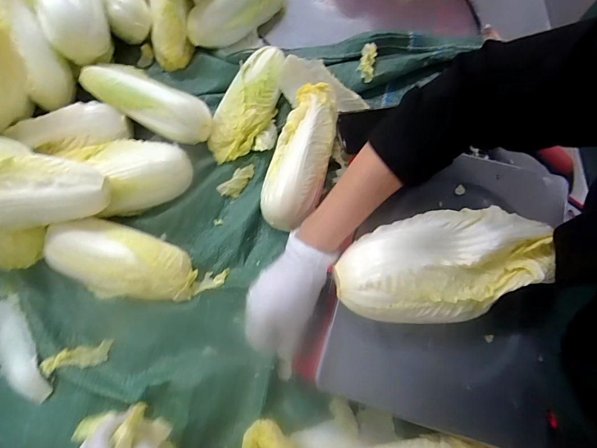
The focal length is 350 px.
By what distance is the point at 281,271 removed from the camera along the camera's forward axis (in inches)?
13.67

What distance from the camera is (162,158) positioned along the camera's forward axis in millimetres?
470

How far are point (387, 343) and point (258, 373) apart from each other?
0.579 ft

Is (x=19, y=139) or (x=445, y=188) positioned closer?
(x=445, y=188)

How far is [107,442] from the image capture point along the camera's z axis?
0.33 meters

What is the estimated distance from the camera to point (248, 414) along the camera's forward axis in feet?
1.38

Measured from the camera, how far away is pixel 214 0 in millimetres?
560

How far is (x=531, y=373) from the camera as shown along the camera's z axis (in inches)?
13.19

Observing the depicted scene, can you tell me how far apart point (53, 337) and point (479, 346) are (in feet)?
1.65

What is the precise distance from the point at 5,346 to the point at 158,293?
0.21m

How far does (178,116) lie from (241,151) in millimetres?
98

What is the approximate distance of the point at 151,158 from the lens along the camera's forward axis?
46.6cm

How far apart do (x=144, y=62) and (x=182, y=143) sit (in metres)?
0.21

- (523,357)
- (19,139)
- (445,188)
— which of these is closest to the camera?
(523,357)

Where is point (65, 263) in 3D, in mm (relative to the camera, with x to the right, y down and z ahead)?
(-280, 48, 417)

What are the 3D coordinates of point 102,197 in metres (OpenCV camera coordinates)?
(-0.239, -0.032, 0.424)

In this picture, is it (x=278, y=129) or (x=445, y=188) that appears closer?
(x=445, y=188)

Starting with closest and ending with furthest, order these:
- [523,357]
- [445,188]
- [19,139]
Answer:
[523,357]
[445,188]
[19,139]

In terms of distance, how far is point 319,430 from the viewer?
404mm

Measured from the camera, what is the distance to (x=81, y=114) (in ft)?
1.63

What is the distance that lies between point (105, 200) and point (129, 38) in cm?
30.9

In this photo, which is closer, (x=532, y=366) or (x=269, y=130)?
(x=532, y=366)

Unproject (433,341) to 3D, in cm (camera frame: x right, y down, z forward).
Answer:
(13.5, 11.8, 34.9)
